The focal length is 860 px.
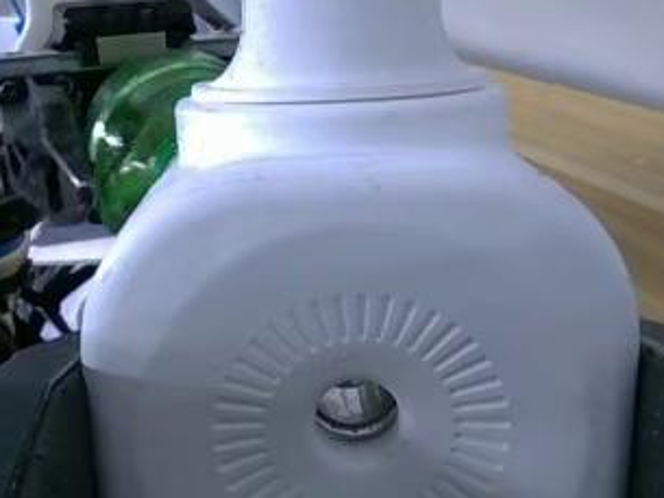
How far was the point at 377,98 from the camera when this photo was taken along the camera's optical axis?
8.6 centimetres

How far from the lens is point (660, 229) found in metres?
0.424

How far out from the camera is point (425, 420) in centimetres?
8.6

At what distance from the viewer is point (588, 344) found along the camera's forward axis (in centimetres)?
8.5

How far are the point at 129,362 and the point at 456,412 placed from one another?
0.107ft

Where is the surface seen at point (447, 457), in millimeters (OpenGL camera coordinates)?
(12, -21, -87)

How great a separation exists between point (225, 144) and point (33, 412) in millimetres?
33

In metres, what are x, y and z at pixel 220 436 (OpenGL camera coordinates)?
(-0.011, -0.019, -0.085)

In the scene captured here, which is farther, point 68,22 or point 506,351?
point 68,22

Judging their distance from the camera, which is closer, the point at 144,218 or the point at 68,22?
the point at 144,218

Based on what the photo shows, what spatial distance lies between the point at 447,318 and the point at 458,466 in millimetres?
16

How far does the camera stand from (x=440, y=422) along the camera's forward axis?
0.086 meters

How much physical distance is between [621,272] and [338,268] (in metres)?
0.029

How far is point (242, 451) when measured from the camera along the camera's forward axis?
0.085 metres

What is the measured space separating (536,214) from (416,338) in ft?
0.055

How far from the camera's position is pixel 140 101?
0.675 ft

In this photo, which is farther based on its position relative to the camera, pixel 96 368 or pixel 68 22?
pixel 68 22

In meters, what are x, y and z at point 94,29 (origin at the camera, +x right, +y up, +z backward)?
(-0.064, 0.059, -0.225)

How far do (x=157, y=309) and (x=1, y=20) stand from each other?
26.3cm

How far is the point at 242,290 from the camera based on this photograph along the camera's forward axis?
0.265 ft

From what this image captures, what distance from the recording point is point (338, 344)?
3.28 inches
